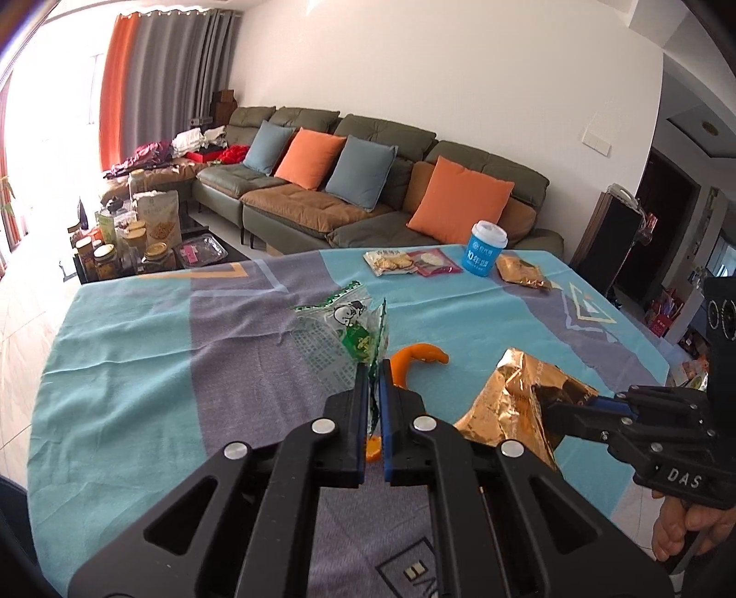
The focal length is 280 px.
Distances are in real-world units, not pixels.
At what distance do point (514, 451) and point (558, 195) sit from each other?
69.29 inches

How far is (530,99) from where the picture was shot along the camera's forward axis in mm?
1154

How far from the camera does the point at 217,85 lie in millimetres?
2412

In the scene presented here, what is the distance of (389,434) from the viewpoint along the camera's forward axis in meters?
0.073

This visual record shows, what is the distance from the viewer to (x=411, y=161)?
149.4 centimetres

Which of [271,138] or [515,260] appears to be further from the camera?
[271,138]

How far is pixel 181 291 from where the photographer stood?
0.820 ft

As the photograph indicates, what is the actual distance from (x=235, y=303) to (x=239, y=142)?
102.40 inches

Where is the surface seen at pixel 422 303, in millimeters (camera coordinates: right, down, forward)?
(60, 7, 325)

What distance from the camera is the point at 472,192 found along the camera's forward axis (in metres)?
1.215

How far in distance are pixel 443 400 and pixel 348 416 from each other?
0.160m

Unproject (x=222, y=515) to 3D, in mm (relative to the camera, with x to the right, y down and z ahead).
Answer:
(-31, 46, 40)

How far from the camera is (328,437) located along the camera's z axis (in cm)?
7.2

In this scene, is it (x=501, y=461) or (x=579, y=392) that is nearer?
(x=501, y=461)

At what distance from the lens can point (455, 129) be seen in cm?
150.1

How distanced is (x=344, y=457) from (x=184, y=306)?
0.247 meters

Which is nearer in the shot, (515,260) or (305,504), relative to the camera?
(305,504)

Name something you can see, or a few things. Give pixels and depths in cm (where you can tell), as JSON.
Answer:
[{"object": "orange peel", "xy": [421, 357], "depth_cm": 24.0}, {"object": "blue cup", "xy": [485, 249], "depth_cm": 39.4}, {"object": "desk", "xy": [138, 368], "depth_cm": 16.6}, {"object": "green wrapper", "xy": [343, 331]}]
